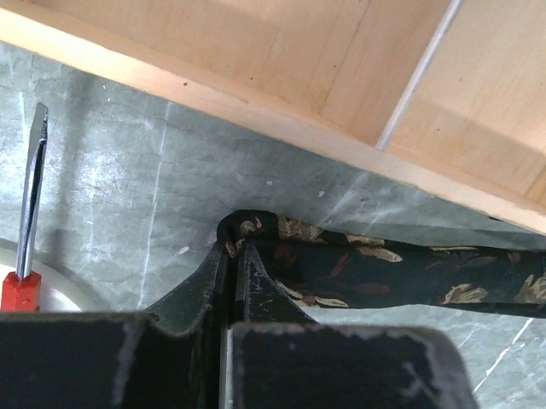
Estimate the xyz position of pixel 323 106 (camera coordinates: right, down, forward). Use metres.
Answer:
(0.018, -0.036, 0.136)

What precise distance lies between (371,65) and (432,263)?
0.100 metres

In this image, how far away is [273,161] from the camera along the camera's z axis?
14.6 centimetres

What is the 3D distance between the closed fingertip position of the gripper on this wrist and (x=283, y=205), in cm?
2.7

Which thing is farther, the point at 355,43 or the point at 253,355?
the point at 355,43

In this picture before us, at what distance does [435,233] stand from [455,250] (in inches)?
0.49

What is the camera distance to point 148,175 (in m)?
0.138

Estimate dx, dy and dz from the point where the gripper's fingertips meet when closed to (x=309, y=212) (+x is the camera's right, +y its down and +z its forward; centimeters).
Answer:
(3.0, -1.5, 1.0)

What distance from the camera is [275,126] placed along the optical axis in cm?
8.9

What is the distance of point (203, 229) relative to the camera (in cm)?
15.1

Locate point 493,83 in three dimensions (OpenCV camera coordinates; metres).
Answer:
(0.086, -0.047, 0.148)

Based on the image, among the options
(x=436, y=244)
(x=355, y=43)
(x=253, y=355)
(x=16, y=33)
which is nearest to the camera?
(x=253, y=355)

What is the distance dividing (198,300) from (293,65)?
3.43 inches

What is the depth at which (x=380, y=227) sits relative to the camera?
17.0 cm

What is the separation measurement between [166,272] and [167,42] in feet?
0.300

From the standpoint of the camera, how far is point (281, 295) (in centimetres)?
9.1

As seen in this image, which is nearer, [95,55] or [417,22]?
[95,55]

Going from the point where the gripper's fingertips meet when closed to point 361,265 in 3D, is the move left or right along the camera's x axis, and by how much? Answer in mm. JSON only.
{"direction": "right", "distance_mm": 53}

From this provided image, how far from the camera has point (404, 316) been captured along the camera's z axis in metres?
0.196

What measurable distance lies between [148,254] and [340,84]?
100mm

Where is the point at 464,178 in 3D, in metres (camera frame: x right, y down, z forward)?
(0.063, -0.009, 0.125)

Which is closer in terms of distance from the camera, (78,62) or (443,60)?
(78,62)

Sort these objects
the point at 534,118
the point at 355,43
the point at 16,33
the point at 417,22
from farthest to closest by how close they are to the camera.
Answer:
the point at 534,118
the point at 355,43
the point at 417,22
the point at 16,33

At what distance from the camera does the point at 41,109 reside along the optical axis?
0.113m

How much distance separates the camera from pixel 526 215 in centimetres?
11.8

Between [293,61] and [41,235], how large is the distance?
116mm

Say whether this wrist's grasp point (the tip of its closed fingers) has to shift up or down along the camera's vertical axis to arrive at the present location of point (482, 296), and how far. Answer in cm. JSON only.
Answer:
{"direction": "down", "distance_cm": 2.6}
